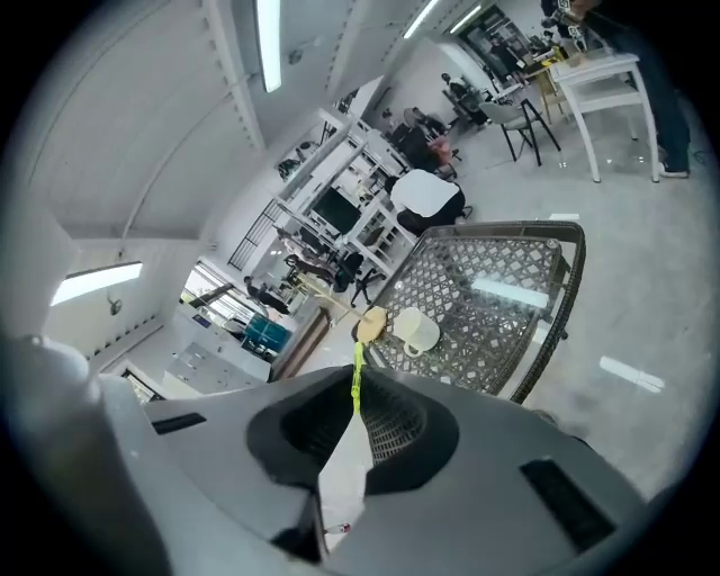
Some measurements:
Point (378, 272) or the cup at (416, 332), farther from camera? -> The farther one is point (378, 272).
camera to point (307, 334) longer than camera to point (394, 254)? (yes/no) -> Yes
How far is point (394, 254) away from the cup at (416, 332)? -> Looks like 2.06 m.
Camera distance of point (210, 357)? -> 2.14 m, roughly.
